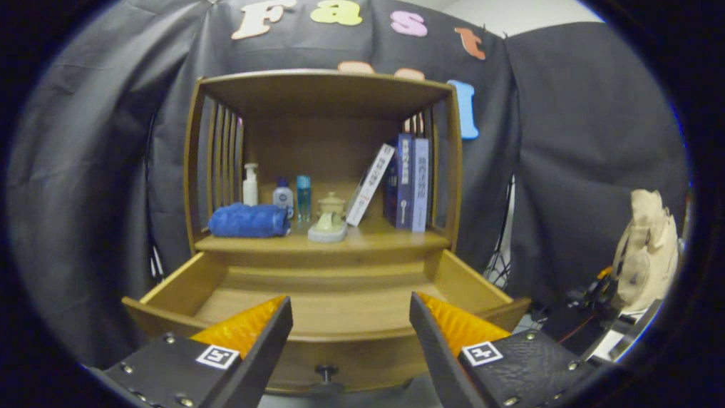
Depth check: is the pale lidded teapot located at 330,217 in front of the white pump bottle located at 249,184 from the camera's point of view?
Yes

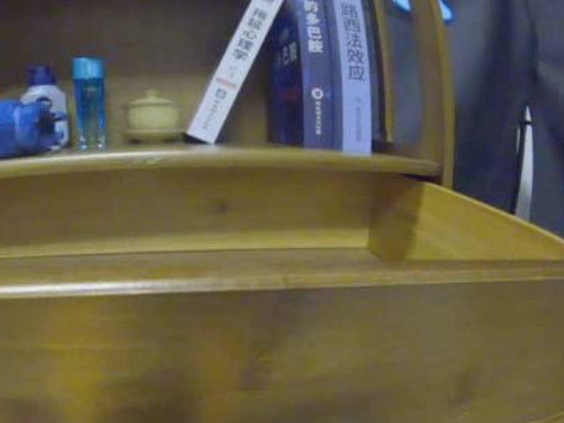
Depth check: is the spot at 299,119 in front of the cabinet located at 139,197 from the camera's point of view?
No

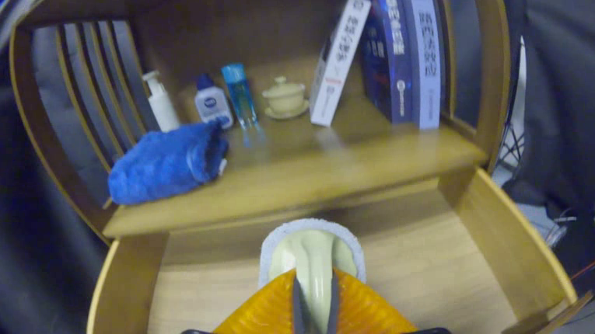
Depth check: is the small white-and-blue bottle located at 212,103 in front of the spot at 116,219 from the camera's point of view?
No

